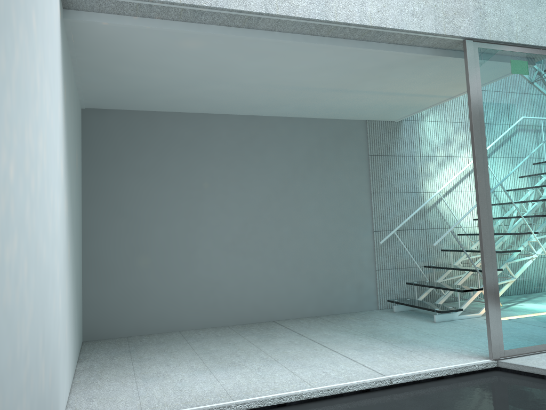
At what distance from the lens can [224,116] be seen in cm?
457

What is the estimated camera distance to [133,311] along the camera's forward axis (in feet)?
13.5

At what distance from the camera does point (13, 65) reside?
1.14 meters

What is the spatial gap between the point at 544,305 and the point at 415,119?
2.69m

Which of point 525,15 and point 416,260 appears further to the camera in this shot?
point 416,260

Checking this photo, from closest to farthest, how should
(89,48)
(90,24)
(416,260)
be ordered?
(90,24) → (89,48) → (416,260)

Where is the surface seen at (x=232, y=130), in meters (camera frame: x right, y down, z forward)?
(-0.40, -0.56, 4.59)

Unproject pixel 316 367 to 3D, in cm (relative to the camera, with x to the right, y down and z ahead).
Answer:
(27, 110, 293)

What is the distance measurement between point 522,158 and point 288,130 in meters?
2.25

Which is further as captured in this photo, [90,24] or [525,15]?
[525,15]

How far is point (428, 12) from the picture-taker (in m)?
2.99

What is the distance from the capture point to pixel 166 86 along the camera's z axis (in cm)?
366

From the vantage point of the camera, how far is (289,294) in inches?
181

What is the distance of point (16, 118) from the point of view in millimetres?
1172

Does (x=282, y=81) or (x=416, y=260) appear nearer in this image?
(x=282, y=81)

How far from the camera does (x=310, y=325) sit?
4.24 m

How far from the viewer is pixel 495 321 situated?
115 inches

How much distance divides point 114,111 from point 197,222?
125 cm

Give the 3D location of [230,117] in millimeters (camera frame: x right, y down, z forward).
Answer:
(-417, -688, 4590)

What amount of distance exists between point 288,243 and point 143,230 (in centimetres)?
140

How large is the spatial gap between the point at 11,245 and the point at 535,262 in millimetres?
3096

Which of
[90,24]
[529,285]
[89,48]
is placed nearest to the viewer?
[90,24]

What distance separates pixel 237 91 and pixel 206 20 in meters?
1.21
